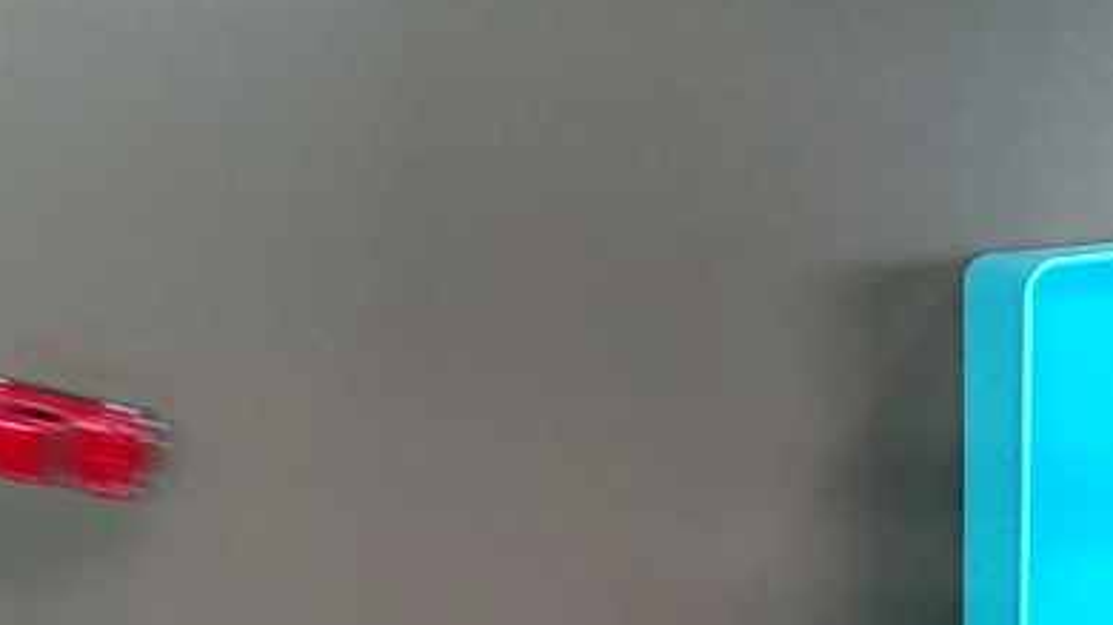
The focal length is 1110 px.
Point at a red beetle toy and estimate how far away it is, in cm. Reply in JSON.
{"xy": [9, 429], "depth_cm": 52.8}
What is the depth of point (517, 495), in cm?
59.0
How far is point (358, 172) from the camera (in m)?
0.547
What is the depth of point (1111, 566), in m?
0.600
